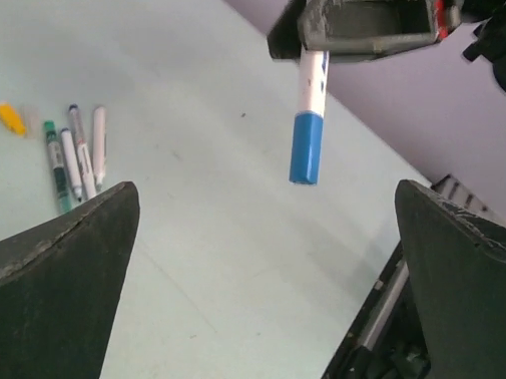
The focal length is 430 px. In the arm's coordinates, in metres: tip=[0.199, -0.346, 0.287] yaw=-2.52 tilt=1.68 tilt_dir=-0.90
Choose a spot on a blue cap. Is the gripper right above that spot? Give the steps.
Blue cap: at (306, 148)
Where the gripper would land: below the image
Gap right in the image ~ 0.020 m
Gap up in the image ~ 0.033 m
Image right, in the arm's axes = (cos(yaw), sin(yaw)) = (cos(-2.52), sin(-2.52)) = (-0.813, -0.582)
Image up, in the arm's axes = (-sin(yaw), cos(yaw)) = (0.582, -0.813)
Move = gap right * image right + gap up * image up = 0.020 * (-0.813, -0.582) + 0.033 * (0.582, -0.813) = (0.003, -0.038) m
New position = tip + move = (0.199, -0.346) + (0.003, -0.038) = (0.202, -0.384) m
Distance to move = sqrt(0.003**2 + (-0.038)**2) = 0.038 m
Lined up (within 0.02 m)? 0.038 >= 0.02, so no
